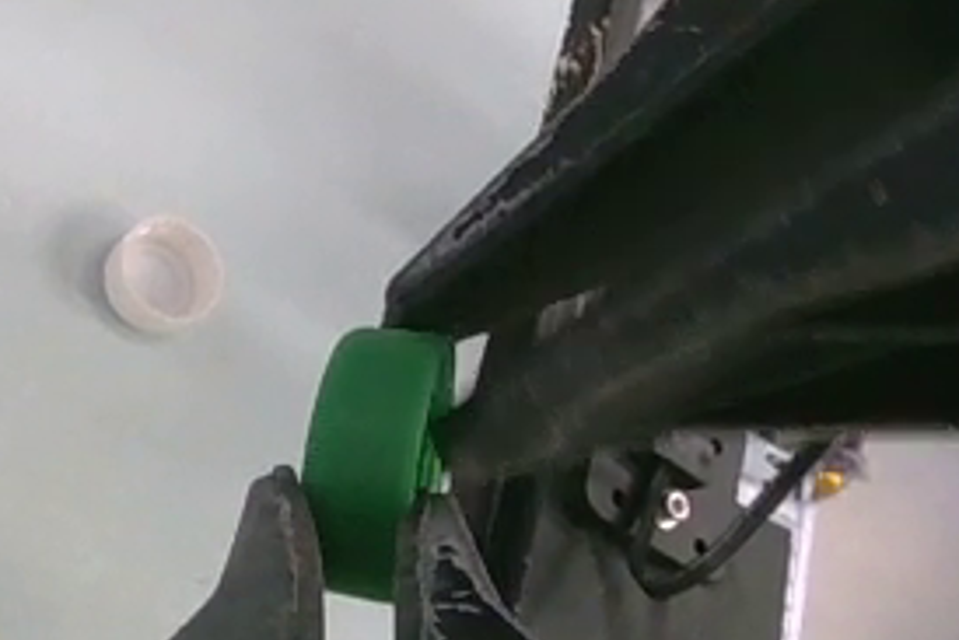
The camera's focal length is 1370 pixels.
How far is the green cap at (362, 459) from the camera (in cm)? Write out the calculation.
Physical span ≈ 1.4 cm
Opposite edges: (305, 448), (435, 474)
Span in pixels = sqrt((435 - 305)^2 + (474 - 448)^2) = 133 px
Distance = focal length * physical span / span in pixels = 1370 * 1.4 / 133 = 14.4 cm
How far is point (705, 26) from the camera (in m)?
0.132
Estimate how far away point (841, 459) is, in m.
0.537
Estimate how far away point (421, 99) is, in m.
0.469
